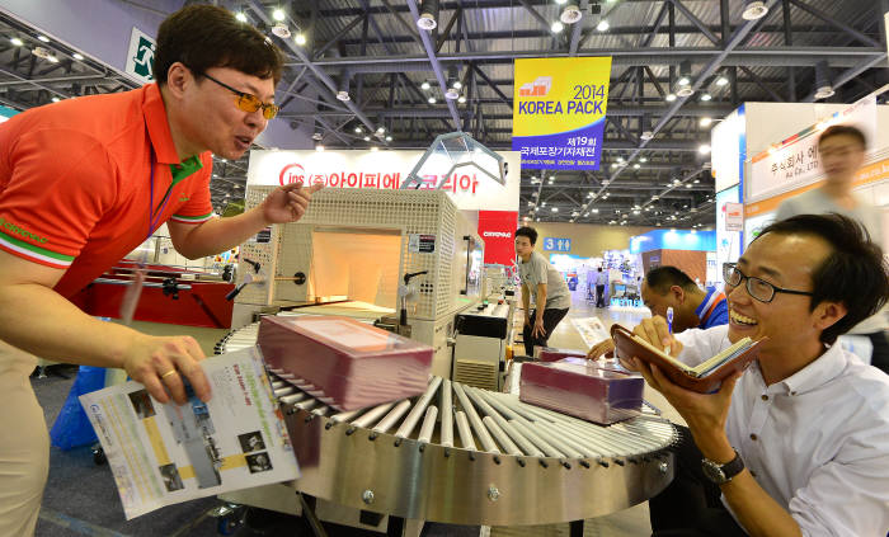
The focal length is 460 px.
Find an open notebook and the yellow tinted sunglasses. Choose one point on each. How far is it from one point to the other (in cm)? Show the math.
Open notebook: at (682, 371), depth ≈ 68.5 cm
Yellow tinted sunglasses: at (249, 100), depth ≈ 83.4 cm
Offset in the image plane ≈ 84.5 cm
Depth offset = 83.4 − 68.5 = 14.9 cm
Straight-line distance = √(offset in the image plane² + depth offset²) = √(84.5² + 14.9²) = 85.8 cm
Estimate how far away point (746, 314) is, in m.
0.918
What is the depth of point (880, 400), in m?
0.784
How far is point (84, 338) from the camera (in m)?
0.574
